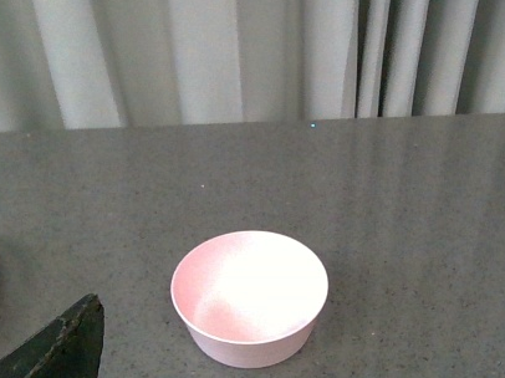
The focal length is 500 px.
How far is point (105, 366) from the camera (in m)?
0.37
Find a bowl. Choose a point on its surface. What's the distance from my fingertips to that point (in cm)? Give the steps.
Where the fingertips would meet: pixel (306, 308), depth ≈ 10.0 cm
Bowl: pixel (249, 299), depth ≈ 42.7 cm
Forward = object depth - fingertip depth = 42.7 - 10.0 = 32.7 cm
Right of the fingertips ≈ -2.4 cm
Down from the fingertips ≈ 6.5 cm
Distance = √(forward² + right² + down²) = √(32.7² + (-2.4)² + 6.5²) = 33.4 cm
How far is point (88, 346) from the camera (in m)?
0.09
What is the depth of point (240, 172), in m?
0.61
